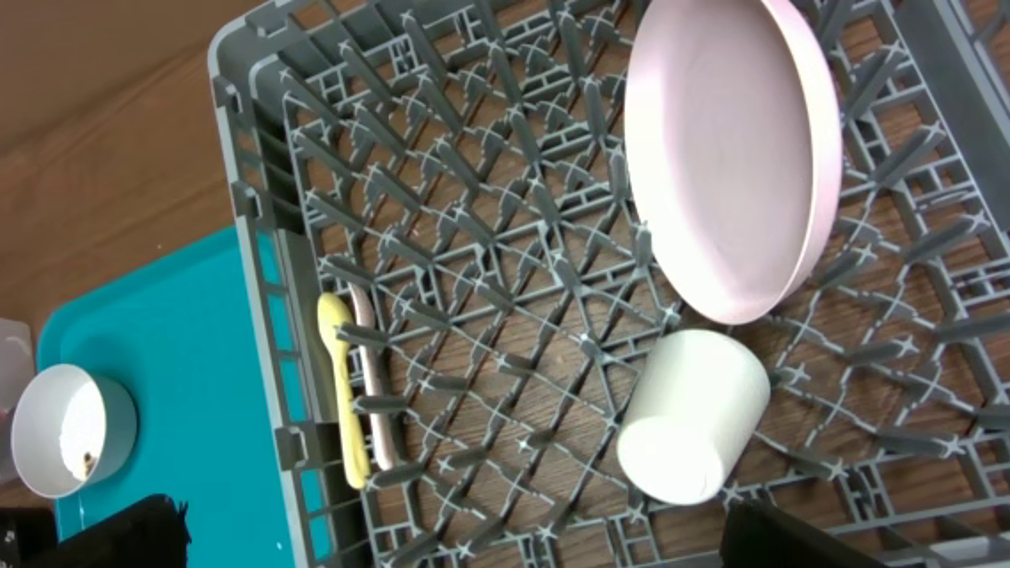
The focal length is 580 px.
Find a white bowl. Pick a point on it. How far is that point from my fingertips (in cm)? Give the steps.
Where the fingertips would meet: at (451, 528), depth ≈ 9.5 cm
White bowl: at (73, 405), depth ≈ 56.9 cm
Forward = object depth - fingertip depth = 56.9 - 9.5 = 47.4 cm
Right of the fingertips ≈ -37.7 cm
Down from the fingertips ≈ 5.4 cm
Total distance = sqrt(forward^2 + right^2 + down^2) = sqrt(47.4^2 + (-37.7)^2 + 5.4^2) = 60.8 cm
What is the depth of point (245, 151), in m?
0.462
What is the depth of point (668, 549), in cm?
38.9
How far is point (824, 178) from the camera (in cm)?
23.0
